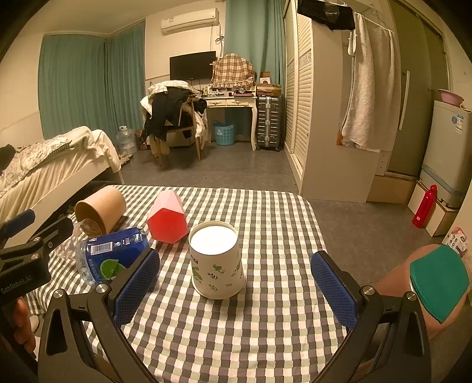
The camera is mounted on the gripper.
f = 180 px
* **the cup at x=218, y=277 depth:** 0.18 m.
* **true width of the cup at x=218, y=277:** 0.06 m.
